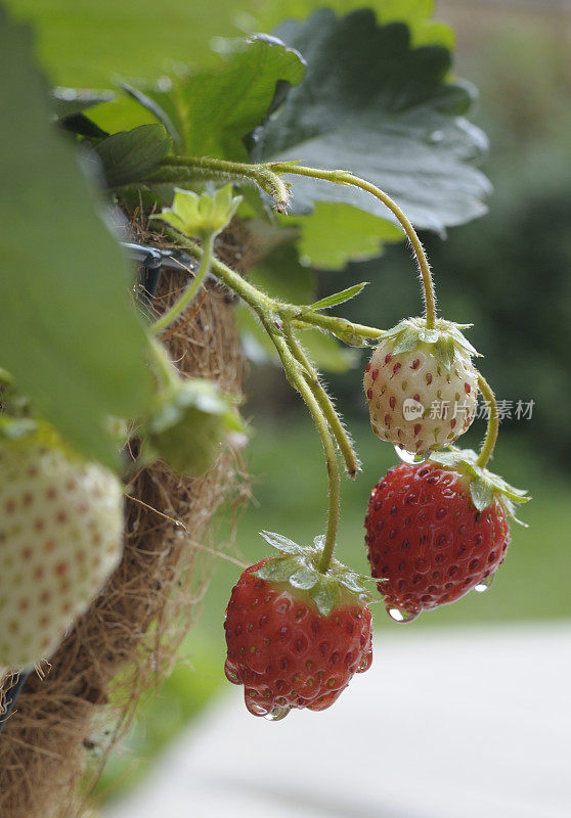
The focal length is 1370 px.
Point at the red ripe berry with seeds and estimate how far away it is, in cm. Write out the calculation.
Position in the image: (435, 535)
Edge pixels: (386, 604), (486, 471)
Size in the image = √((486 − 386)² + (604 − 471)²) = 166 px
Real size ≈ 3.5 cm
Depth = focal length × real size ÷ size in the image = 1370 × 3.5 ÷ 166 = 28.9 cm
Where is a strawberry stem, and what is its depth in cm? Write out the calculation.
Position in the image: (323, 435)
Edge pixels: (266, 320), (327, 570)
Size in the image = √((327 − 266)² + (570 − 320)²) = 257 px
Real size ≈ 4.5 cm
Depth = focal length × real size ÷ size in the image = 1370 × 4.5 ÷ 257 = 24.0 cm
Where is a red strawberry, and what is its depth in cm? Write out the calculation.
Position in the image: (294, 639)
Edge pixels: (247, 570), (333, 702)
Size in the image = √((333 − 247)² + (702 − 570)²) = 158 px
Real size ≈ 3.0 cm
Depth = focal length × real size ÷ size in the image = 1370 × 3.0 ÷ 158 = 26.0 cm
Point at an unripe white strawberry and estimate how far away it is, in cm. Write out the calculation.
Position in the image: (422, 385)
Edge pixels: (413, 453), (425, 320)
Size in the image = √((425 − 413)² + (453 − 320)²) = 134 px
Real size ≈ 2.4 cm
Depth = focal length × real size ÷ size in the image = 1370 × 2.4 ÷ 134 = 24.5 cm
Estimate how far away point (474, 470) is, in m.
0.282
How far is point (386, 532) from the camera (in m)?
0.283
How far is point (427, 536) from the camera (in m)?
0.283
